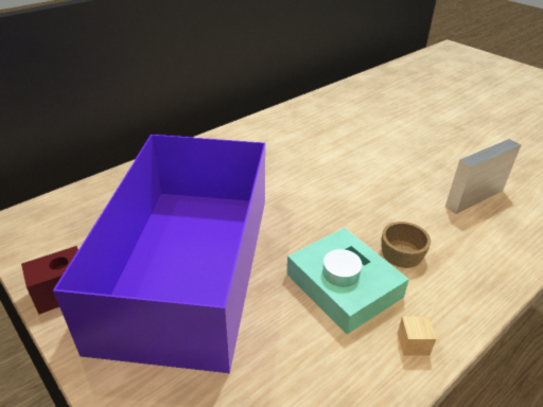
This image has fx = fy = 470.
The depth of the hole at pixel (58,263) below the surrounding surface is 0.6 inches.
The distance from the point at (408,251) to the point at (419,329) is 4.8 inches.
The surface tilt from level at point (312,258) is 0 deg.
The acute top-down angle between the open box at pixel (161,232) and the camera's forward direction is 6 deg.
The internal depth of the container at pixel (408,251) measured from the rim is 1.1 inches.
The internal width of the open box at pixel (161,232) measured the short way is 6.5 inches.
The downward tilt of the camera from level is 38 deg.
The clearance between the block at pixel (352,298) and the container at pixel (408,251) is 1.0 inches.
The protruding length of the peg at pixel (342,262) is 0.7 inches.
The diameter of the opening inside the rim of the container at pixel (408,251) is 2.2 inches.
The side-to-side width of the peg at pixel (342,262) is 1.8 inches.
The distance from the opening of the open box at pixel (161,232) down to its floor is 4.3 inches.
